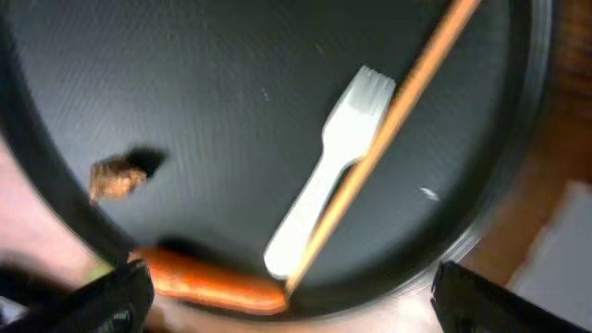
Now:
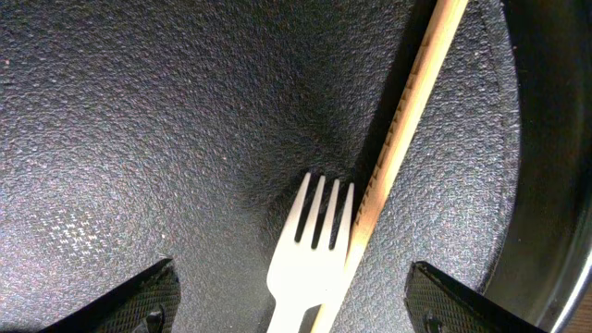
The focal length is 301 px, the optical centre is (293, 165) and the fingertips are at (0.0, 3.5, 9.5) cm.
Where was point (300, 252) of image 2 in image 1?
[353, 114]
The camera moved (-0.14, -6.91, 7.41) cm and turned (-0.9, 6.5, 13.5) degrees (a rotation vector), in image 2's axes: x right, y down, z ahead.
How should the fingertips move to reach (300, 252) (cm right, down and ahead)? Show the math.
Match in image 1: (353, 114)
Lens distortion: small
Without the rotation = (353, 114) rotated by (0.9, -6.5, -13.5) degrees = (305, 101)
Shift in y = 101 - 252 = -151 px
Pixels from centre = 101 - 165 = -64 px
Depth = (focal length * move down - pixels from centre * move ahead) / shift = (301 * (-6.91) - (-64) * 7.41) / (-151) = (-2079.91 - (-474.24)) / (-151) = -1605.67 / (-151) = 10.6 cm
Right of the camera = (x - centre x) * depth / focal length = (300 - 293) * 10.6 / 301 = 0.2 cm
Down from the camera = (y - centre y) * depth / focal length = (252 - 165) * 10.6 / 301 = 3.1 cm
From the fingertips = (right, down, depth) - fingertips = (0.2, 3.1, 10.6) - (0.0, 3.5, 9.5) = (0.2, -0.4, 1.1) cm
Would closing now pinch that exact spot? maybe
